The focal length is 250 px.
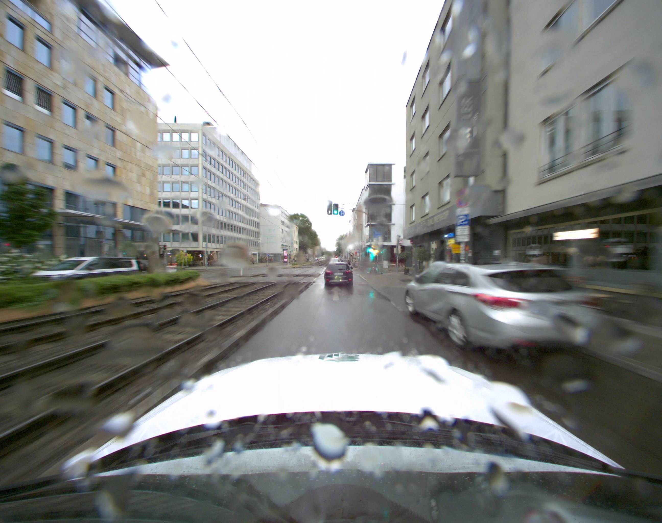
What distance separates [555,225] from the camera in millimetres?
7534

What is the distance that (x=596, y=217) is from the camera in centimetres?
617

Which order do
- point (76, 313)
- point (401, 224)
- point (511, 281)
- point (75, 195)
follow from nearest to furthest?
point (511, 281) → point (76, 313) → point (75, 195) → point (401, 224)

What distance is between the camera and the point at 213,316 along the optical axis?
752cm

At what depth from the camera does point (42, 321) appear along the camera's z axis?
6243 mm

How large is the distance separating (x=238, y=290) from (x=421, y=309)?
10.5 metres

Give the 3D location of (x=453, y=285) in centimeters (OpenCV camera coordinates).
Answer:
(223, 48, 468)

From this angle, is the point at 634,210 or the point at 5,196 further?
the point at 5,196

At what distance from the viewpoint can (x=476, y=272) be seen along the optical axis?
414 cm

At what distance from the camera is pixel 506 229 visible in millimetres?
9806

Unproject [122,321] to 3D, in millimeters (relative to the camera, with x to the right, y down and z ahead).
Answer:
(-5755, 1642, 6694)

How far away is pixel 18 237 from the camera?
1317 cm

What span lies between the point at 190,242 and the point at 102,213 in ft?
95.7

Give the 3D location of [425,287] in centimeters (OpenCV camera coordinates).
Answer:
(211, 63, 578)

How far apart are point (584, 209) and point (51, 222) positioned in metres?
24.2

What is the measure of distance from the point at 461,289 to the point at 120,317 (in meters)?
8.47

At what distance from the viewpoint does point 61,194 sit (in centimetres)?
1828

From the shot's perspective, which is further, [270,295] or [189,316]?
[270,295]

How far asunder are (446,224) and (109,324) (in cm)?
1471

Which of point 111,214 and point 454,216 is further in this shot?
point 111,214

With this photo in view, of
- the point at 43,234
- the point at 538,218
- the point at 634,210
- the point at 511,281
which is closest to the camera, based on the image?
the point at 511,281

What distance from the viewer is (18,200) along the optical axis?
12851 mm

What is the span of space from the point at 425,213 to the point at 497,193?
799cm
